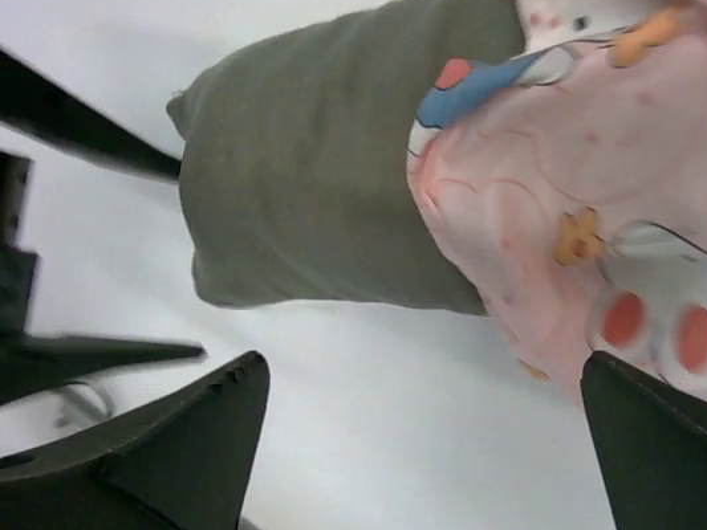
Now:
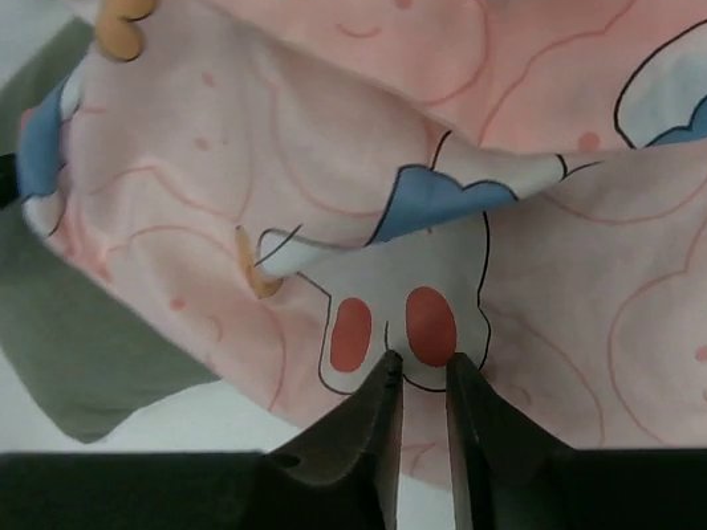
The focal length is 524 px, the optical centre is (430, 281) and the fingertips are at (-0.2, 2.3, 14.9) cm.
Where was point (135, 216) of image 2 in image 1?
[502, 166]
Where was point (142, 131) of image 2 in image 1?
[556, 110]
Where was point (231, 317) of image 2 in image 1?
[535, 270]
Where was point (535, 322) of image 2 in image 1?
out of view
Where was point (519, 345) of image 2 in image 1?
out of view
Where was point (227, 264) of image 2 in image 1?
[543, 229]
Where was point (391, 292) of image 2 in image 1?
[670, 301]
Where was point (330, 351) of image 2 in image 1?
[603, 325]
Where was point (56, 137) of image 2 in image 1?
[492, 92]
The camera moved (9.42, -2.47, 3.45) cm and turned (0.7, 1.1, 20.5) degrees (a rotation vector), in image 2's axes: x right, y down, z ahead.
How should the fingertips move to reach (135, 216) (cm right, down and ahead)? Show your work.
In image 1: (502, 166)
Lens distortion: small
Without the rotation = (502, 166) rotated by (-0.7, -1.1, -20.5) degrees = (448, 157)
Shift in x = 448 − 135 = 313 px
Pixels from centre = 448 − 430 = 18 px
Depth = (focal length × move right − pixels from centre × move ahead) / shift = (524 × 9.42 − 18 × 3.45) / 313 = (4936.08 − 62.1) / 313 = 4873.98 / 313 = 15.6 cm
Right of the camera = (x − centre x) × depth / focal length = (135 − 430) × 15.6 / 524 = -8.8 cm
Down from the camera = (y − centre y) × depth / focal length = (216 − 281) × 15.6 / 524 = -1.9 cm
From the fingertips = (right, down, depth) − fingertips = (-8.8, -1.9, 15.6) − (-0.2, 2.3, 14.9) = (-8.6, -4.2, 0.7) cm
Would closing now pinch that exact spot? no
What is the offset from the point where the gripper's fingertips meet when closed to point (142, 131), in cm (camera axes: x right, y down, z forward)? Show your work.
In image 1: (556, 110)
Lens distortion: small
Without the rotation = (556, 110) rotated by (-0.7, -1.1, -20.5) degrees = (479, 86)
Shift in x = 479 − 142 = 337 px
Pixels from centre = 479 − 430 = 49 px
Depth = (focal length × move right − pixels from centre × move ahead) / shift = (524 × 9.42 − 49 × 3.45) / 337 = (4936.08 − 169.05) / 337 = 4767.03 / 337 = 14.1 cm
Right of the camera = (x − centre x) × depth / focal length = (142 − 430) × 14.1 / 524 = -7.7 cm
Down from the camera = (y − centre y) × depth / focal length = (131 − 281) × 14.1 / 524 = -4.0 cm
From the fingertips = (right, down, depth) − fingertips = (-7.7, -4.0, 14.1) − (-0.2, 2.3, 14.9) = (-7.5, -6.3, -0.8) cm
Would closing now pinch that exact spot? no
